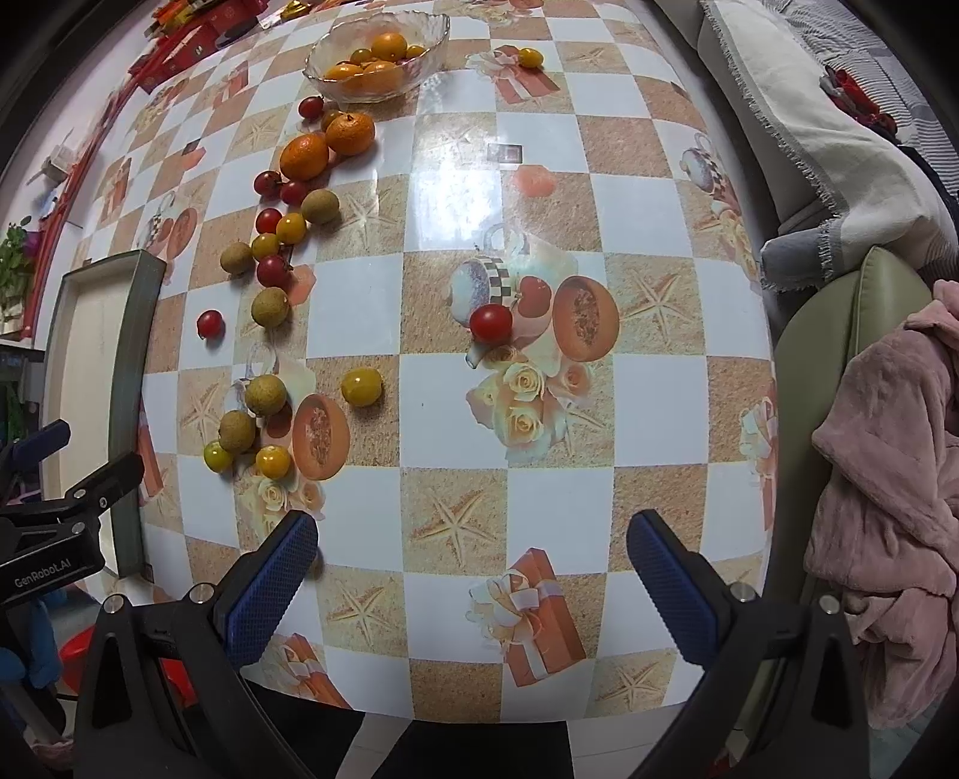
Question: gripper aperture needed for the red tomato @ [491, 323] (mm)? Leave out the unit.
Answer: 23

